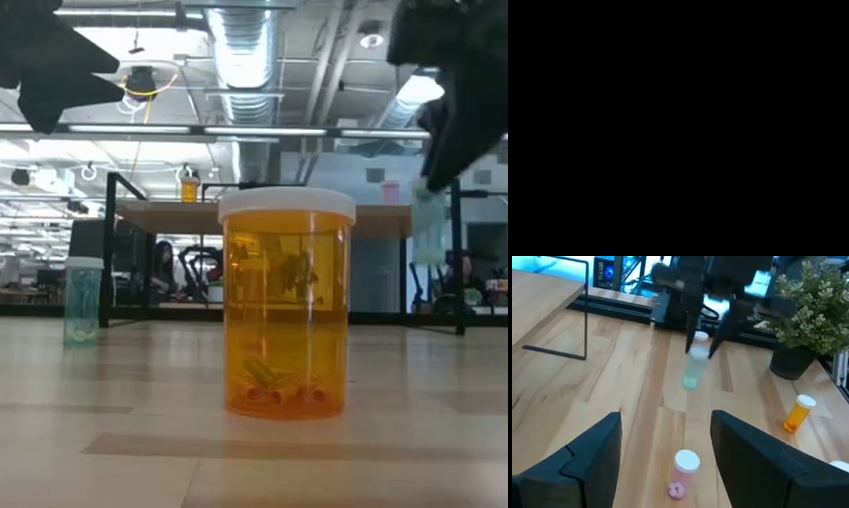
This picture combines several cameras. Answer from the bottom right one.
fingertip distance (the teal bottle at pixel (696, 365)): 31 cm.
